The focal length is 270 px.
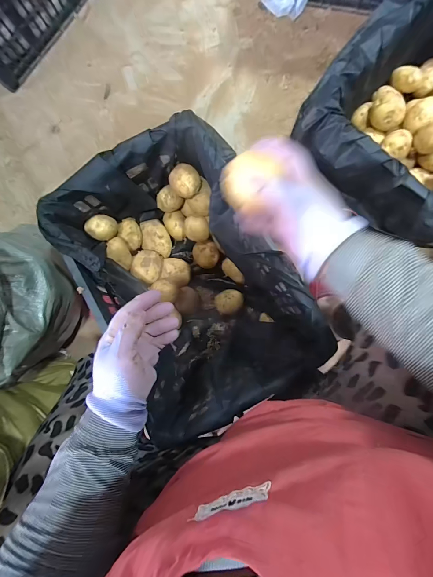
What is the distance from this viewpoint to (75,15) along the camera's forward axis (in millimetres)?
841

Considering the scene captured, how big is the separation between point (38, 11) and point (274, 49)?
0.681m

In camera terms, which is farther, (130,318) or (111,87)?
(111,87)

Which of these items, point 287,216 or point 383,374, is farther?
point 383,374

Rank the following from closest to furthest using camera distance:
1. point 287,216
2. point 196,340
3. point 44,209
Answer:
point 287,216 → point 44,209 → point 196,340

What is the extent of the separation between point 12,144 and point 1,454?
2.916ft

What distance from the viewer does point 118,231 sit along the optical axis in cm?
64.4

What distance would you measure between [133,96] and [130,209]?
391mm

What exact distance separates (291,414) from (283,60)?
3.039 feet

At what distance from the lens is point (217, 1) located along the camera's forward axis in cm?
80.6

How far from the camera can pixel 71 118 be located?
33.07 inches

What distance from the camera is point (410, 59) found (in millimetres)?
643

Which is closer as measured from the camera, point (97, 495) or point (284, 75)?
point (97, 495)

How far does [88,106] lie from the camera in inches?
32.69

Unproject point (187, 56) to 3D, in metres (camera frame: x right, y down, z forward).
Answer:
(-0.085, -0.679, 0.801)

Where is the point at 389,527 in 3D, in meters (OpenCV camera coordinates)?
(0.094, 0.130, 0.149)

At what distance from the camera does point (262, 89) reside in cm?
78.6

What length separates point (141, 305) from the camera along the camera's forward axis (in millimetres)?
344

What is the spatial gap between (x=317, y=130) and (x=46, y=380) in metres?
0.797

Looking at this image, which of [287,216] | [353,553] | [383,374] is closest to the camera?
[353,553]

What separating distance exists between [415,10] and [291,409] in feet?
2.268

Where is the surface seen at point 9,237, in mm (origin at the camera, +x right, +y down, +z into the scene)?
(-438, -107, 579)

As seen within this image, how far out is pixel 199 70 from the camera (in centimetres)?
79.3
